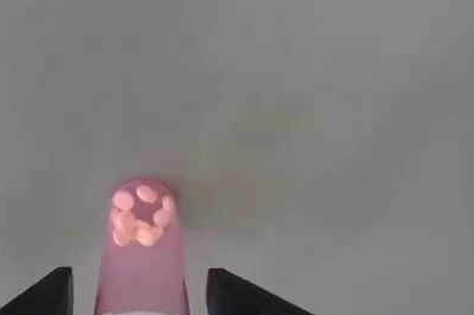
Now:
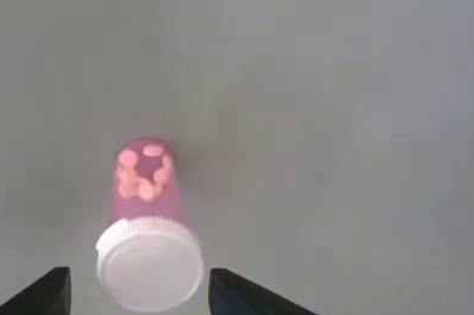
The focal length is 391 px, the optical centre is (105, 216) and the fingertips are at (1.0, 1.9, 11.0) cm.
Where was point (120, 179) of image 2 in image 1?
[115, 224]
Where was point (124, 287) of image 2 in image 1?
out of view
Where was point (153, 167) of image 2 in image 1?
[152, 210]
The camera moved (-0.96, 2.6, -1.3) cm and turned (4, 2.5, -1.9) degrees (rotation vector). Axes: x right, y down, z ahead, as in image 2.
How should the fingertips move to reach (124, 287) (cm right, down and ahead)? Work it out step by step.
Same point in image 1: out of view, so can't triangulate
Depth: about 9.9 cm
Right of the camera = (x - centre x) * depth / focal length = (124 - 105) * 9.9 / 391 = 0.5 cm
Down from the camera = (y - centre y) * depth / focal length = (287 - 216) * 9.9 / 391 = 1.8 cm
Offset = (right, down, depth) - fingertips = (0.5, 1.8, 9.9) - (1.0, 1.9, 11.0) = (-0.5, -0.1, -1.1) cm
Between the fingers? yes
